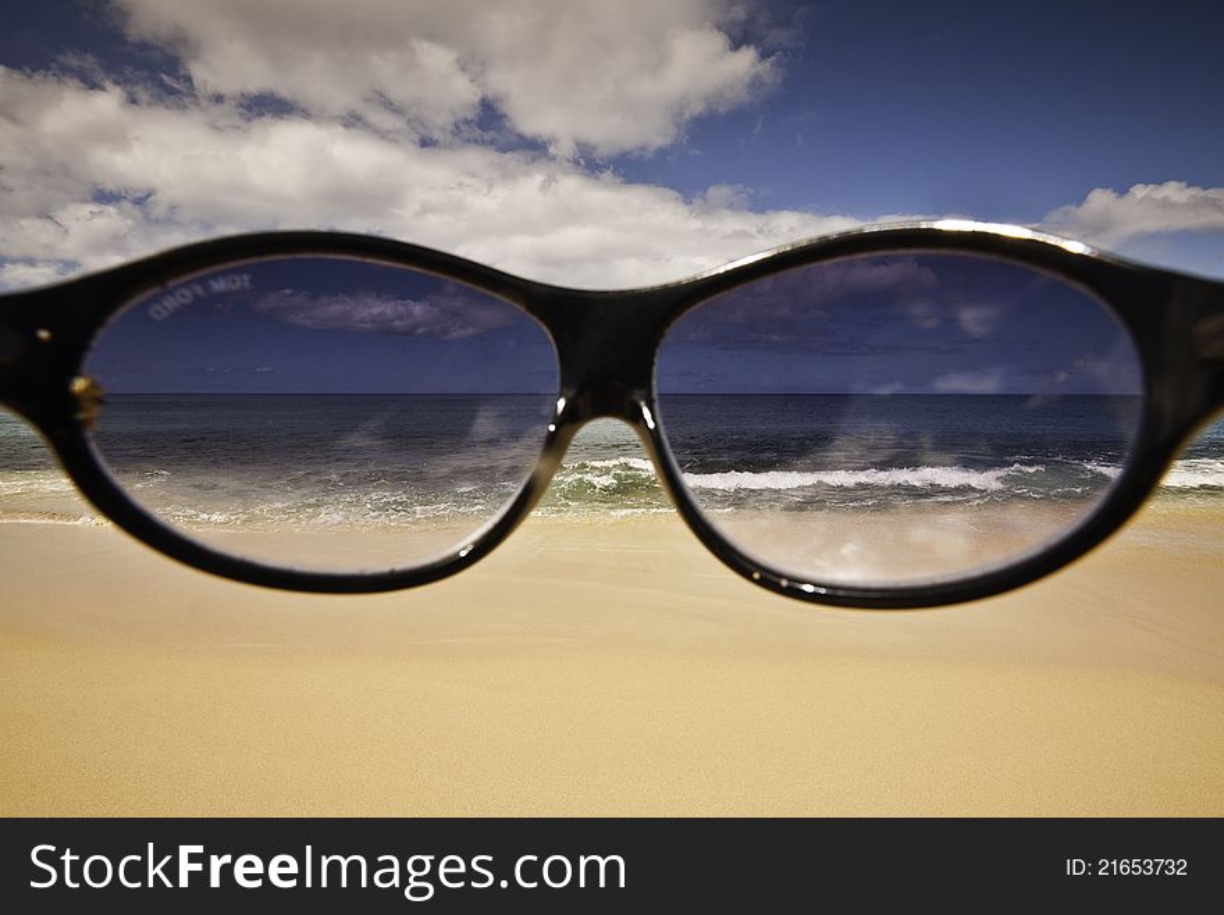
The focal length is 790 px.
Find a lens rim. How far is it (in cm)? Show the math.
Location: (933, 577)
Edge pixels: (671, 456), (1146, 390)
Size in the image = sqrt((1146 - 671)**2 + (456 - 390)**2) = 480 px
Real size ~ 5.8 cm
Distance from the camera = focal length * real size / size in the image = 790 * 5.8 / 480 = 9.5 cm
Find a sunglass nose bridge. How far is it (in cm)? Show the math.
Location: (607, 356)
Edge pixels: (600, 417), (615, 294)
Size in the image = sqrt((615 - 600)**2 + (417 - 294)**2) = 124 px
Real size ~ 1.5 cm
Distance from the camera = focal length * real size / size in the image = 790 * 1.5 / 124 = 9.6 cm
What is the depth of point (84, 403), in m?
0.084
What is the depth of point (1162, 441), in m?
0.080
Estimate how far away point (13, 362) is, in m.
0.081
